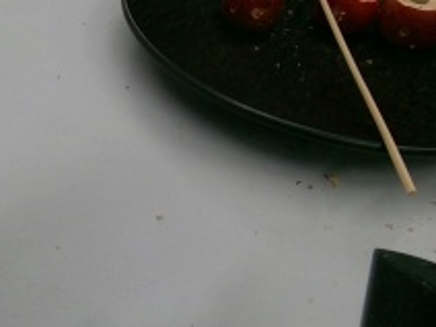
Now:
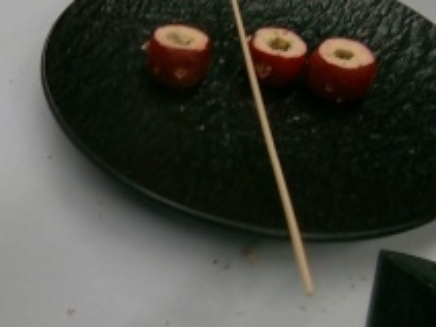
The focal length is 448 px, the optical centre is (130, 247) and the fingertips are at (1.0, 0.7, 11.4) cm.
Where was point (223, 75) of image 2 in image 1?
[292, 23]
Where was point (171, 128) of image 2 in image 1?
[248, 63]
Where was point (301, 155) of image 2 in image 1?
[378, 92]
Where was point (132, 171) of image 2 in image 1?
[218, 87]
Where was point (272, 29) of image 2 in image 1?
out of view
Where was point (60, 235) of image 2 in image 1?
[143, 153]
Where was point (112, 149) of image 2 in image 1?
[195, 71]
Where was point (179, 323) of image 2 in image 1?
[269, 233]
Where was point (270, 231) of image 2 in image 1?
[362, 142]
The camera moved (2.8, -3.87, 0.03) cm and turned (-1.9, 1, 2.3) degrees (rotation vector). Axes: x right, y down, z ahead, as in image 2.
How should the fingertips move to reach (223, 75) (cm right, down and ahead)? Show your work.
Match in image 1: (292, 23)
Lens distortion: small
With the camera's turn undone = (292, 23) rotated by (1.9, -1, -2.3) degrees = (276, -1)
Parallax in y = -1 - 75 = -76 px
Pixels from centre = -1 - 247 = -248 px
Depth = (focal length × move down - pixels from centre × move ahead) / parallax = (448 × (-3.87) - (-248) × 0.03) / (-76) = (-1733.76 - (-7.44)) / (-76) = -1726.32 / (-76) = 22.7 cm
Right of the camera = (x - centre x) × depth / focal length = (223 - 130) × 22.7 / 448 = 4.7 cm
Down from the camera = (y - centre y) × depth / focal length = (75 - 247) × 22.7 / 448 = -8.7 cm
Offset = (right, down, depth) - fingertips = (4.7, -8.7, 22.7) - (1.0, 0.7, 11.4) = (3.7, -9.4, 11.3) cm
Between the fingers? no
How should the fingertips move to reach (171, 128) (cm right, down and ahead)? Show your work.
Match in image 1: (248, 63)
Lens distortion: small
With the camera's turn undone = (248, 63) rotated by (1.9, -1, -2.3) degrees = (233, 42)
Parallax in y = 42 - 128 = -86 px
Pixels from centre = 42 - 247 = -205 px
Depth = (focal length × move down - pixels from centre × move ahead) / parallax = (448 × (-3.87) - (-205) × 0.03) / (-86) = (-1733.76 - (-6.15)) / (-86) = -1727.61 / (-86) = 20.1 cm
Right of the camera = (x - centre x) × depth / focal length = (171 - 130) × 20.1 / 448 = 1.8 cm
Down from the camera = (y - centre y) × depth / focal length = (128 - 247) × 20.1 / 448 = -5.3 cm
Offset = (right, down, depth) - fingertips = (1.8, -5.3, 20.1) - (1.0, 0.7, 11.4) = (0.8, -6.0, 8.7) cm
Between the fingers? no
